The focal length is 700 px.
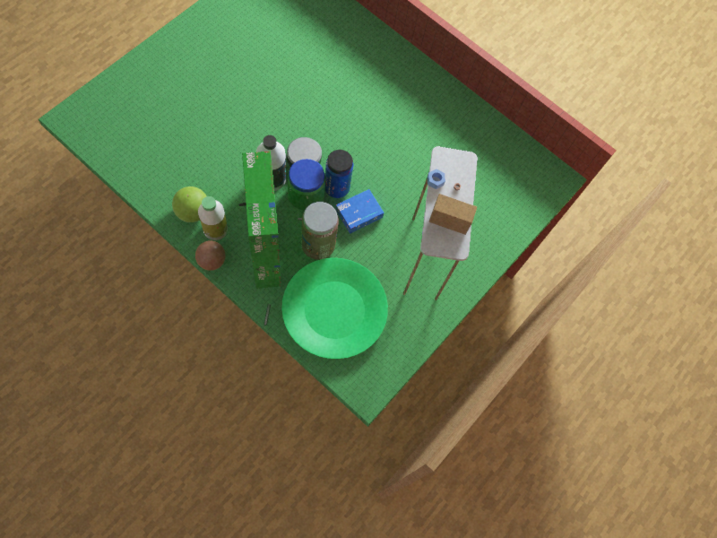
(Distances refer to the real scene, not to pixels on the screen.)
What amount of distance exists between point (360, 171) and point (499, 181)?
13.70 inches

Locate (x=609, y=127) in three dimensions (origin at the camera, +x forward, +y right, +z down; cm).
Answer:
(268.8, 96.1, -53.9)

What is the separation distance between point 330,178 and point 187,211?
33.0cm

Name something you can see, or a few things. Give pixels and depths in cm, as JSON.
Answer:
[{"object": "plate", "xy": [334, 308], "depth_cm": 159.3}, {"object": "jar", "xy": [319, 230], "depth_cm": 149.8}, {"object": "box", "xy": [262, 218], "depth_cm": 134.3}]

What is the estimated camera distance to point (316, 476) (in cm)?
213.1

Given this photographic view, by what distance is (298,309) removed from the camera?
158.0 centimetres

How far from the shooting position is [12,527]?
201.0 centimetres

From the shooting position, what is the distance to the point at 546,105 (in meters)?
1.69

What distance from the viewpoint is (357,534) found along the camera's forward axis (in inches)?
81.90

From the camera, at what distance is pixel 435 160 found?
141.7 cm

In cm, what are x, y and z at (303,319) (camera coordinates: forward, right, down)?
(157.4, -12.3, 11.3)

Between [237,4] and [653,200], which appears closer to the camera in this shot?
[653,200]

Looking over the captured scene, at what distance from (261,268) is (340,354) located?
0.837 feet

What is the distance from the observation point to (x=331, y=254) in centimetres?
163.6

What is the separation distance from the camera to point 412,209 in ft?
5.59

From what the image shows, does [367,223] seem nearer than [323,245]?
No

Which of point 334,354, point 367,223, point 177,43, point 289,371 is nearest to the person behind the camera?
point 334,354

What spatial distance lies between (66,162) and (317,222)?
1347 millimetres
